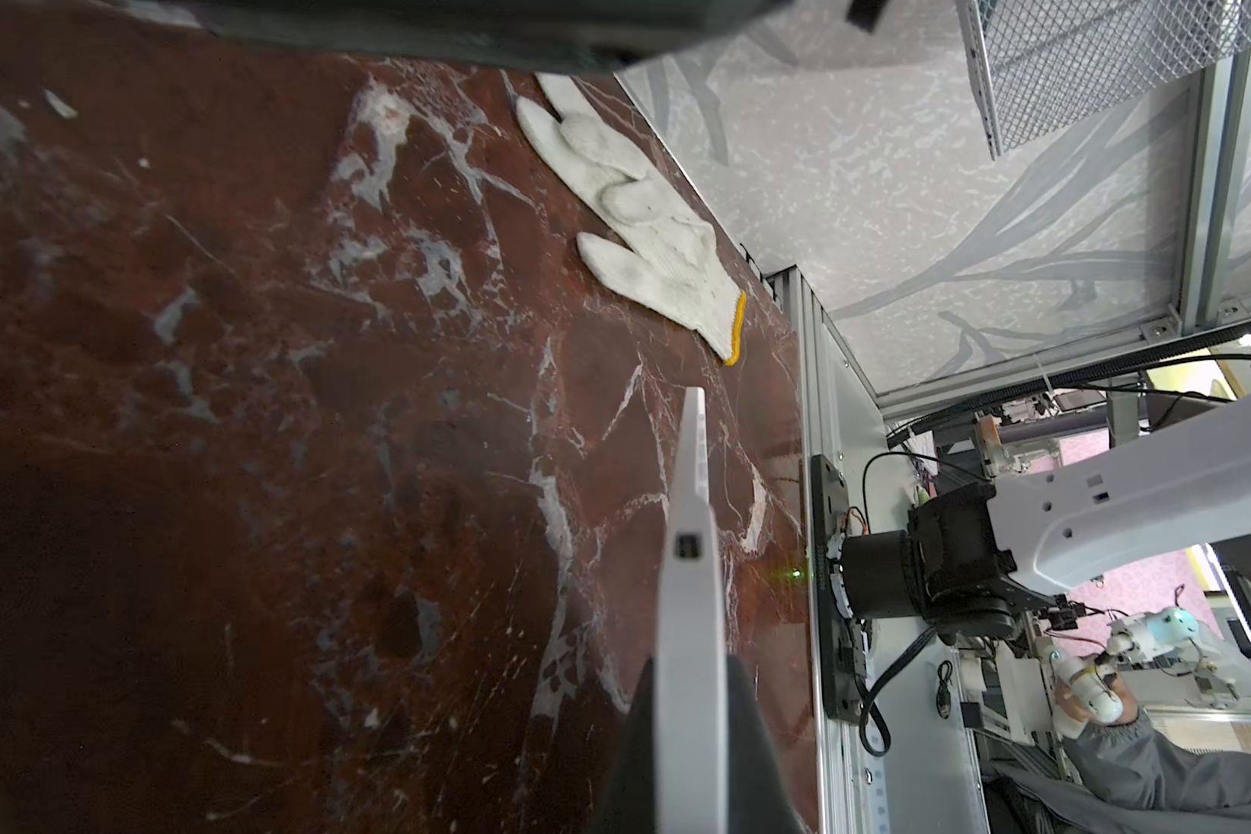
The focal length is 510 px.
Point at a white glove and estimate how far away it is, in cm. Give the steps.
Pixel: (671, 274)
Opposite edges: (517, 107), (739, 341)
Span in pixels = sqrt((739 - 517)^2 + (341 - 107)^2) = 323 px
Real span ≈ 20.5 cm
Distance from the camera = focal length * real span / span in pixels = 510 * 20.5 / 323 = 32.4 cm
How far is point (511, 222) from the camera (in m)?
0.23
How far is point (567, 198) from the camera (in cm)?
27.2
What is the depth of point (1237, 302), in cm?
58.5
